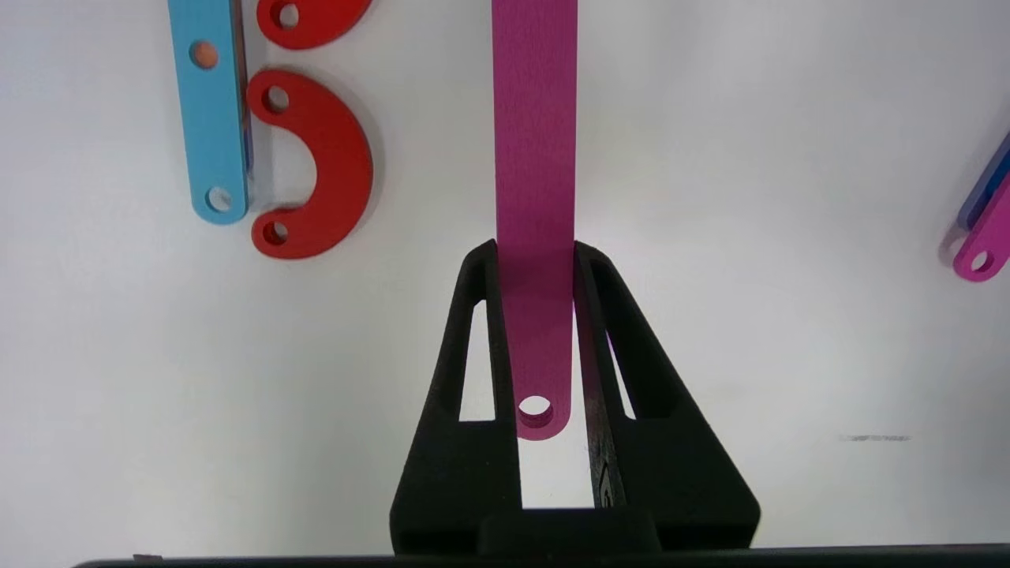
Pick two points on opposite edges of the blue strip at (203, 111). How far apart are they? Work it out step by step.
Physical size: about 2.2 cm
Edges: (180, 114), (244, 107)
Size in the image = sqrt((244 - 180)^2 + (114 - 107)^2) = 64 px
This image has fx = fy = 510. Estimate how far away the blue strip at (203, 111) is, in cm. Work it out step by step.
Depth = focal length * physical size / size in the image = 510 * 2.2 / 64 = 17.5 cm
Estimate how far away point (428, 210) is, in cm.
20.8
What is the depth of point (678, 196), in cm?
21.1
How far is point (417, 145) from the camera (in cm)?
20.0
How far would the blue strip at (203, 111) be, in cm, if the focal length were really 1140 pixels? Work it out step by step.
Depth = focal length * physical size / size in the image = 1140 * 2.2 / 64 = 39.2 cm
